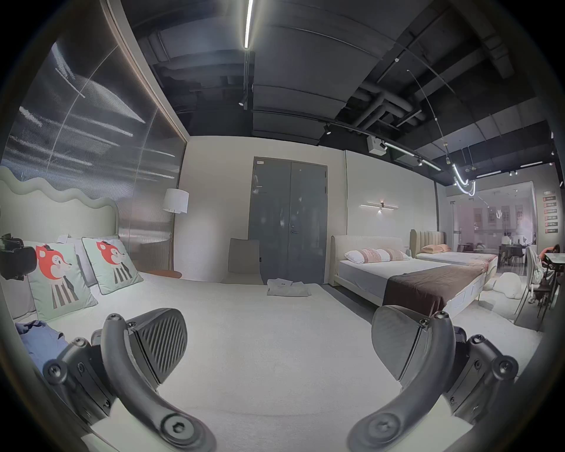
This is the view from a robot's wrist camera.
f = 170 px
Pixel (x=213, y=135) — depth? In m, please. A rough figure will do. Reply in plain English. I'd estimate 2.8 m.
Pixel (x=411, y=288) — depth? In m, please. A rough figure will do. Reply in plain English. I'd estimate 1.2 m.
Pixel (x=405, y=274) — depth? In m, please. A rough figure will do. Reply in plain English. I'd estimate 1.6 m.
Pixel (x=225, y=244) — depth? In m, please. A rough figure will do. Reply in plain English. I'd estimate 2.8 m.
Pixel (x=424, y=233) — depth? In m, please. A rough figure will do. Reply in plain English. I'd estimate 3.4 m.
Pixel (x=324, y=189) — depth? In m, please. A rough figure will do. Reply in plain English. I'd estimate 3.1 m.
Report the depth value at pixel (x=220, y=169). In m, please. A rough figure will do. Reply in plain English. I'd say 2.8 m.
